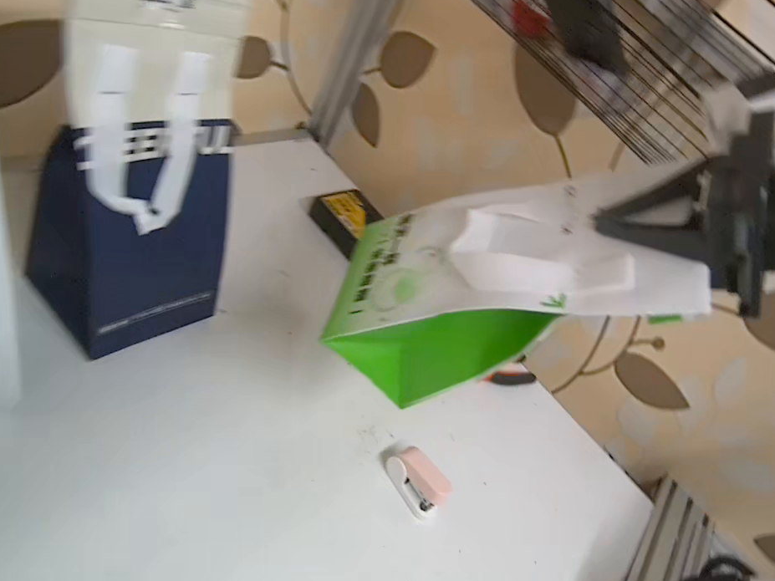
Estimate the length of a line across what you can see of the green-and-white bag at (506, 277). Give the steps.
Physical size ≈ 21.4 cm
Opposite edges: (323, 335), (625, 241)
Apparent size = √((625 − 323)² + (335 − 241)²) = 316 px
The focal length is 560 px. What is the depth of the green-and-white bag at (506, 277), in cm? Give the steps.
Depth = focal length × physical size ÷ apparent size = 560 × 21.4 ÷ 316 = 37.9 cm
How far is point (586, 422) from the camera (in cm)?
84.1
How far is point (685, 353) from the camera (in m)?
0.732
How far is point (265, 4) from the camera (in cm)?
67.0
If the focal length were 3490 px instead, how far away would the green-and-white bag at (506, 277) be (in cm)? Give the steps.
Depth = focal length × physical size ÷ apparent size = 3490 × 21.4 ÷ 316 = 236.3 cm
